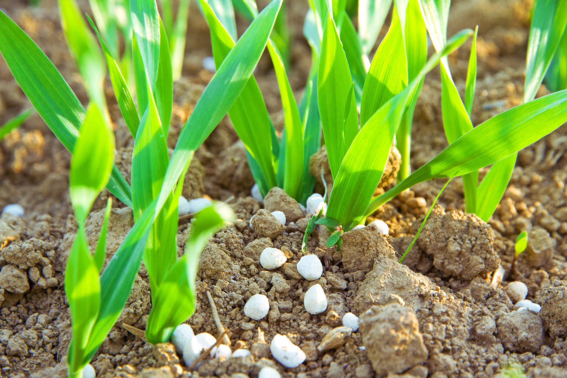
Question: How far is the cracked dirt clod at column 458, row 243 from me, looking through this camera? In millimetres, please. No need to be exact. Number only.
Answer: 120

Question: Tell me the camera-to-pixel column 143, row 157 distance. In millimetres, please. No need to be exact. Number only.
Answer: 100

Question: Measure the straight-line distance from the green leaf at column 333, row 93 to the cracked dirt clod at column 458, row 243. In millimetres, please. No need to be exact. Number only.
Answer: 36

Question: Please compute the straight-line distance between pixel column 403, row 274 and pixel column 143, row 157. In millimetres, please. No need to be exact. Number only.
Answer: 48

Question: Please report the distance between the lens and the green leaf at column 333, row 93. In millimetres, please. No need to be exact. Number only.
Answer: 116

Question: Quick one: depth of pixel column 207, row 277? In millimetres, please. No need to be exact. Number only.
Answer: 114

